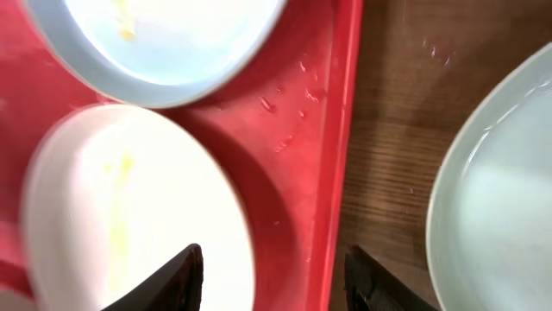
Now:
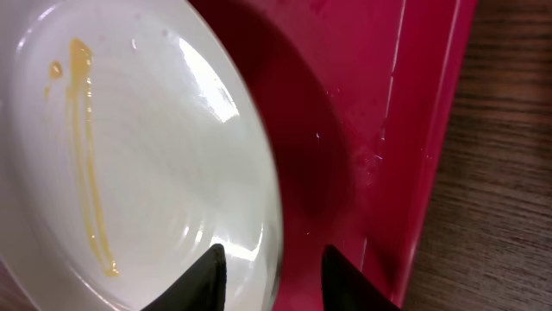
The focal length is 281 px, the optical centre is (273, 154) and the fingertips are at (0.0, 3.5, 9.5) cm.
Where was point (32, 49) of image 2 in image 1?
[91, 154]
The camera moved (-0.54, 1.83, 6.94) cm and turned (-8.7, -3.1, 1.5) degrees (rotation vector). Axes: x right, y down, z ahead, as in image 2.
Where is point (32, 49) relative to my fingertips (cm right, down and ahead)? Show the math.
In image 1: (91, 154)
Lens distortion: small
Without the rotation = (91, 154) rotated by (8.7, 3.1, -1.5) degrees = (110, 116)
Parallax in x = 110 - 32 = 78 px
Pixels from centre = 110 - 273 = -163 px
Depth = (focal length · move right - pixels from centre · move ahead) / parallax = (281 · (-0.54) - (-163) · 6.94) / 78 = (-151.74 - (-1131.22)) / 78 = 979.48 / 78 = 12.6 cm
Right of the camera ≈ -11.0 cm
Down from the camera ≈ -4.7 cm
Offset = (right, down, depth) - fingertips = (-11.0, -4.7, 12.6) - (0.0, 3.5, 9.5) = (-11.0, -8.2, 3.1) cm
Between the fingers? no
